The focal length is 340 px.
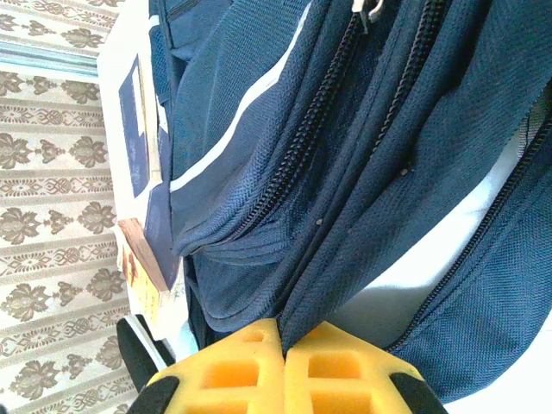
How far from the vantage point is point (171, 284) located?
44.9 cm

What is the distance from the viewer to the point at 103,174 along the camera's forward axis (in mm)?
725

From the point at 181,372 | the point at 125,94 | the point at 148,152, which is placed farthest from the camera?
the point at 125,94

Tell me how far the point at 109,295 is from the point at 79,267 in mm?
83

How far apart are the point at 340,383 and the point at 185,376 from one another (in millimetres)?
29

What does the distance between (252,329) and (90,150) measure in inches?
29.91

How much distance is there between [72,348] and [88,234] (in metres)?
0.223

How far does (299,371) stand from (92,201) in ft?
2.465

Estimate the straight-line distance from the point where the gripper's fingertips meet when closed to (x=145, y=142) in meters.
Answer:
0.421

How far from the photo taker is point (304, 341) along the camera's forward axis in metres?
0.077

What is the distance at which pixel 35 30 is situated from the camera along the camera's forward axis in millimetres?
594

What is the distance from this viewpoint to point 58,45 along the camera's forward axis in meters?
0.646

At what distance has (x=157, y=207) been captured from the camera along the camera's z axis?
471 millimetres

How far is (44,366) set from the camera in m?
0.611

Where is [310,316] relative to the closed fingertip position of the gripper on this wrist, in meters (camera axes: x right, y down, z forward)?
(0.006, -0.010, -0.015)

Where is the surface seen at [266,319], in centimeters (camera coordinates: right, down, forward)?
(-0.3, 3.0, 8.9)

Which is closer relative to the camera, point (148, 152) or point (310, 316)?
point (310, 316)

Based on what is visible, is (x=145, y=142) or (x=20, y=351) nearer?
(x=145, y=142)

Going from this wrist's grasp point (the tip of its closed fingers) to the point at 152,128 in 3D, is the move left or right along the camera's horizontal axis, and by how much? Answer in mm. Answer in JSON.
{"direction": "left", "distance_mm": 171}

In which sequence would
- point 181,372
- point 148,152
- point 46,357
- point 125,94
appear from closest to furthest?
point 181,372 < point 148,152 < point 125,94 < point 46,357

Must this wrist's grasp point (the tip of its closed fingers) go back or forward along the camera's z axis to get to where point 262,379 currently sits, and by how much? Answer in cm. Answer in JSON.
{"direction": "back", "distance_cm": 3.1}

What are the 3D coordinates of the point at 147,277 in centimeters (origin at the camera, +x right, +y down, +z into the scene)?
(-18.6, 10.0, 47.5)

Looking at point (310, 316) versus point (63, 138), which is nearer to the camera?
point (310, 316)

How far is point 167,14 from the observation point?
297 mm

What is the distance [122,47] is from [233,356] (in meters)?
0.607

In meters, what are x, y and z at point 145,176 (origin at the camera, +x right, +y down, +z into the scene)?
(-0.186, -0.042, 0.469)

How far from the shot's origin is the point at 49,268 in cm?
63.7
